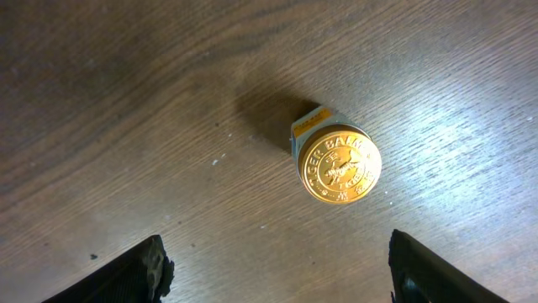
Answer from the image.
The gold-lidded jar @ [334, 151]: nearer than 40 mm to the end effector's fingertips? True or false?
False

